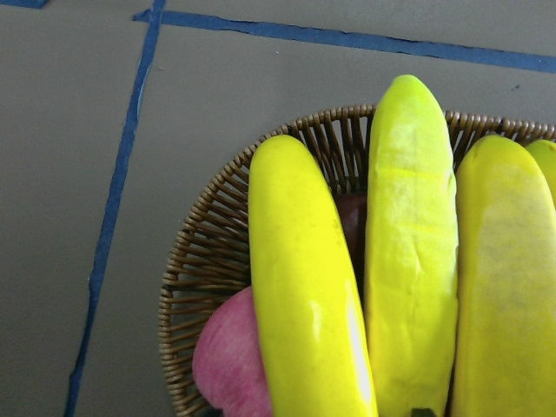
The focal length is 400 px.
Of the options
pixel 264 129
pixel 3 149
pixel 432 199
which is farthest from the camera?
pixel 3 149

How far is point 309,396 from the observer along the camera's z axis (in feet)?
0.46

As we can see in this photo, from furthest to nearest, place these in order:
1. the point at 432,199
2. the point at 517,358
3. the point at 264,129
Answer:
the point at 264,129 > the point at 432,199 > the point at 517,358

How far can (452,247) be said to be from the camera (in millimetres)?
153

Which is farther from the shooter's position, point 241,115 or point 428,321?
point 241,115

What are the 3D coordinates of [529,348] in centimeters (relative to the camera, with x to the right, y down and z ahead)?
(8.6, 4.9, 13.7)

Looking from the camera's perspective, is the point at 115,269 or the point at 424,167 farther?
the point at 115,269

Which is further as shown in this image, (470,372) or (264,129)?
(264,129)

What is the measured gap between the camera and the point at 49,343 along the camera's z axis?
279 millimetres

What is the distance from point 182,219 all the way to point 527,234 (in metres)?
0.20

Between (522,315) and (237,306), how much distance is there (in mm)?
116

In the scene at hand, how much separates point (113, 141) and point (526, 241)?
254mm

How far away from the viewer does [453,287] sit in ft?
0.49

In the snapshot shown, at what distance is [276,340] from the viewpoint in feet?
0.49

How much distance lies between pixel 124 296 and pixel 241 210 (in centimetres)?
10.8

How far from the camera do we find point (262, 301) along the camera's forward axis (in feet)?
0.52

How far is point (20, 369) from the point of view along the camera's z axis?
280mm

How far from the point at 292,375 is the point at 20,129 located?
272mm

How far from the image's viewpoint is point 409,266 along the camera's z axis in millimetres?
151

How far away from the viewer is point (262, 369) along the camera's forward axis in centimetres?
17.0

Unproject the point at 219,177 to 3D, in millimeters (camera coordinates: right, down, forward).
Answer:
(-33, -16, 222)

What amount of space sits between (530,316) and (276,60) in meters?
0.21

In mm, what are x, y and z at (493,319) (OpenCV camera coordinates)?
(76, 40, 142)
